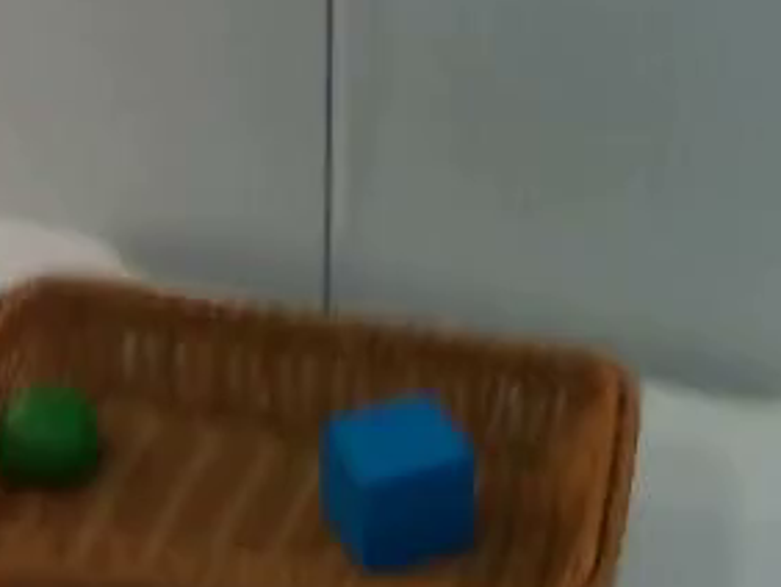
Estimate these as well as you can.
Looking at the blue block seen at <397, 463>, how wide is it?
roughly 0.065 metres
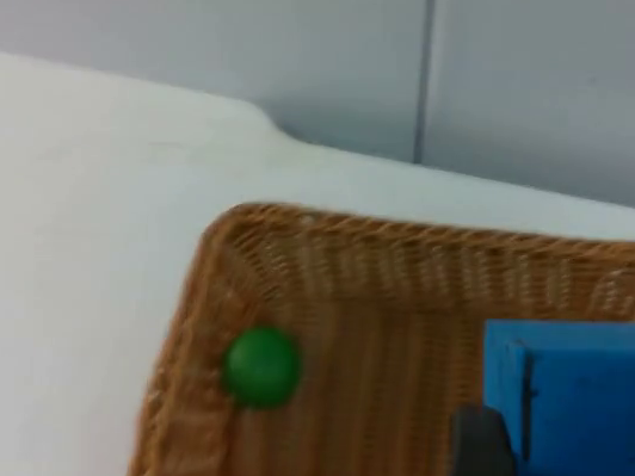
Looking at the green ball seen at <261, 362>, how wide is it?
roughly 0.040 metres
